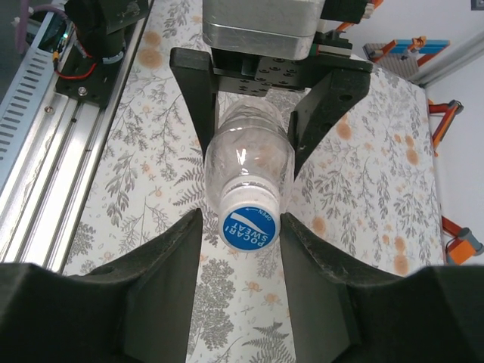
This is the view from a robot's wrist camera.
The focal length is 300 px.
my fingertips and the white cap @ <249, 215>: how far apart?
1.3 cm
